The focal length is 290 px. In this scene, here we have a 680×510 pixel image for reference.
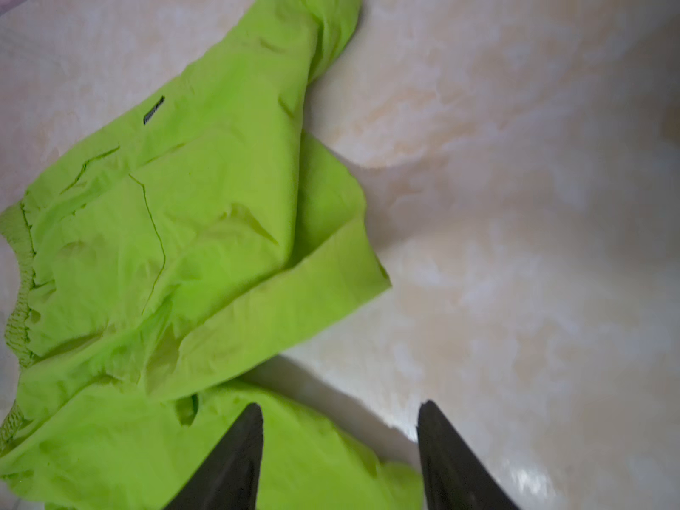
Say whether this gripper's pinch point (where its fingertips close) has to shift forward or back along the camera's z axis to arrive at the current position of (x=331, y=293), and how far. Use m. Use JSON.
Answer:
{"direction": "forward", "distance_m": 0.066}

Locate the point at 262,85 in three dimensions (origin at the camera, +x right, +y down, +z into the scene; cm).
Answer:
(-5.7, -11.6, 20.8)

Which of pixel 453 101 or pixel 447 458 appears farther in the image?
pixel 453 101

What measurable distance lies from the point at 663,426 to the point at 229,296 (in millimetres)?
276

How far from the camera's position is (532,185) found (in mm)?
166

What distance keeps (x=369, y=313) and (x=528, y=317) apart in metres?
0.10

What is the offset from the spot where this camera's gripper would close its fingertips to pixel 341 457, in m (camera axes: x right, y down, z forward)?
(0.003, 0.072, 0.090)

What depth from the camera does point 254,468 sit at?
0.282ft

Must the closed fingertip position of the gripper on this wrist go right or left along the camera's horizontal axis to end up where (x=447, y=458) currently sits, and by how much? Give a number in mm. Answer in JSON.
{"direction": "right", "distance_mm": 28}

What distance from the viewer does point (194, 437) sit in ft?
0.85

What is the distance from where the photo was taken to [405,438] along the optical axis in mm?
193

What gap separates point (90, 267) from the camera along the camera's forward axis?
31.5cm

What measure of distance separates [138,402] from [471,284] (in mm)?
321

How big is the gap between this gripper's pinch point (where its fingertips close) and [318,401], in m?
0.14

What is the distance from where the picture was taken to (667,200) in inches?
5.67

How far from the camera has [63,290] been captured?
327mm

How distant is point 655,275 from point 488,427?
116 mm

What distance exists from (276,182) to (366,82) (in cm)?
9.3

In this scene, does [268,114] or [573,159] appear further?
[268,114]

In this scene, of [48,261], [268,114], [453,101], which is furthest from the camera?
[48,261]

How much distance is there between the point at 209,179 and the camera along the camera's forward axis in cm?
25.5

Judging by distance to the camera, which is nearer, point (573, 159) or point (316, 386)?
point (573, 159)

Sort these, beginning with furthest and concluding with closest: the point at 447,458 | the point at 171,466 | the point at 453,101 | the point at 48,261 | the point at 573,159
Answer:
the point at 48,261 > the point at 171,466 > the point at 453,101 > the point at 573,159 > the point at 447,458

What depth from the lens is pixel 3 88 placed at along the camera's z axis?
42.8 cm

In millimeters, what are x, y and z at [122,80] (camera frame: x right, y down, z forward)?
(-243, -183, 317)

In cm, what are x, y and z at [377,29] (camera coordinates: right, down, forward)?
(2.6, -14.9, 20.2)

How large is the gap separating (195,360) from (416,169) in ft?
0.67
